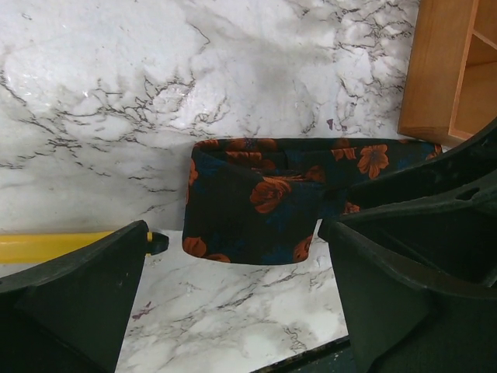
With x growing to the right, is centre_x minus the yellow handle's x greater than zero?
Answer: yes
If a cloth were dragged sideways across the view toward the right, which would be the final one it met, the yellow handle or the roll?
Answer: the roll
